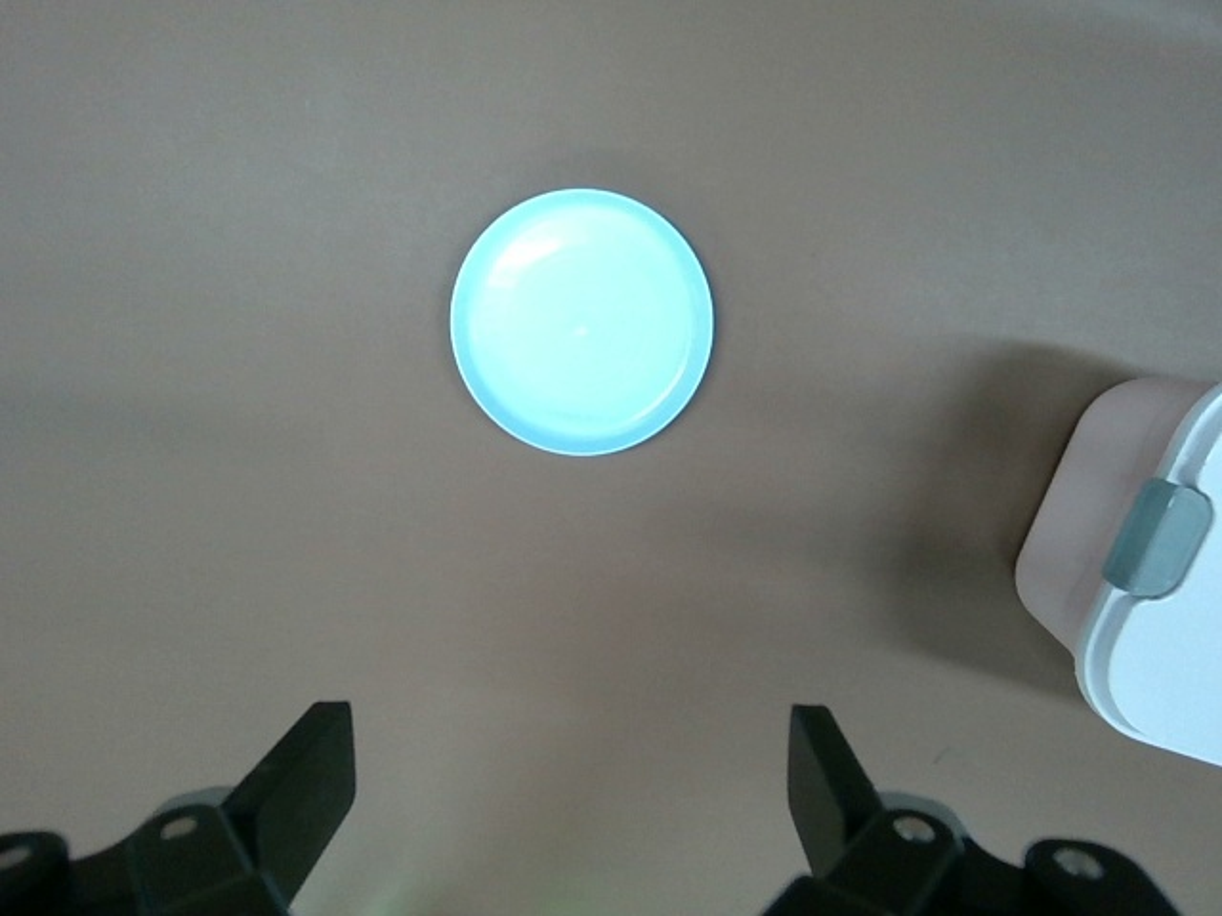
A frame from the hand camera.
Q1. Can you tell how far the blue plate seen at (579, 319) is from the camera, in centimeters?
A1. 52.9 cm.

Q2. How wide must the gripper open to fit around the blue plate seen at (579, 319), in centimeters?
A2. 18.8 cm.

